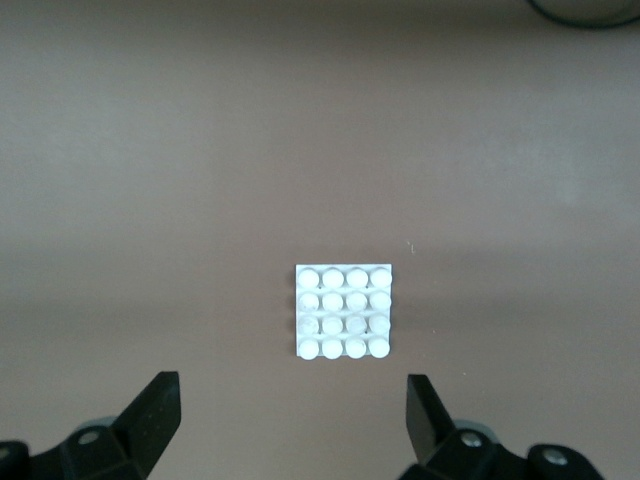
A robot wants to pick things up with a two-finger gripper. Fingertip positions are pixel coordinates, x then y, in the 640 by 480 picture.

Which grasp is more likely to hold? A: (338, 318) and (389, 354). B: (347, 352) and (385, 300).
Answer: A

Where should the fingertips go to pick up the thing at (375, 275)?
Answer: [[336, 323], [398, 307]]

